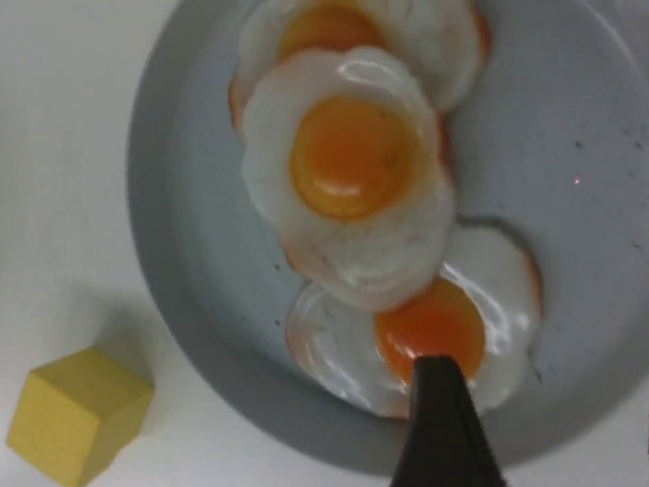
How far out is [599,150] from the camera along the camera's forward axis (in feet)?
0.624

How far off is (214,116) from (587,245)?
0.442ft

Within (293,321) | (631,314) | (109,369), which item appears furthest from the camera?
(109,369)

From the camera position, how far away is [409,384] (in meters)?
0.206

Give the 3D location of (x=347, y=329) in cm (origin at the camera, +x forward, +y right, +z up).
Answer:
(21.3, 0.8, -3.0)

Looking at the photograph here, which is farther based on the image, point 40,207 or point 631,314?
point 40,207

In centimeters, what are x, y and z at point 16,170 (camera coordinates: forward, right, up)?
(26.1, -13.2, 3.1)

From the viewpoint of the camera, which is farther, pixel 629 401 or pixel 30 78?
pixel 30 78

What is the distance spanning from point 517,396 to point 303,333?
0.245 feet

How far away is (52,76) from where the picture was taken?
0.826 feet

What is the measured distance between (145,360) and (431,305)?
12.2cm

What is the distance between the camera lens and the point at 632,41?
18.1 cm

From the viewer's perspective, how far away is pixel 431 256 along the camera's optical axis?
0.642ft

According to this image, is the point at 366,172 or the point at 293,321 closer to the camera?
the point at 366,172

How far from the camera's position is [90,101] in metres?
0.247

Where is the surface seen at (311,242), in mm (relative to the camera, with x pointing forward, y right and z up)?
(206, -4, 0)

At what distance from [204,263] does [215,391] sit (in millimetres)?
48

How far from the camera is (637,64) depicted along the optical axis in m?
0.182

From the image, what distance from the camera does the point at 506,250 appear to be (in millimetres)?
197

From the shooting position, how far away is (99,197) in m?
0.249

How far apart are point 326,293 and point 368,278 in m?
0.022

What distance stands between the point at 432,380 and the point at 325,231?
11.0cm

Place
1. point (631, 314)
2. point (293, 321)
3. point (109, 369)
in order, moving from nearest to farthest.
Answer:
1. point (631, 314)
2. point (293, 321)
3. point (109, 369)
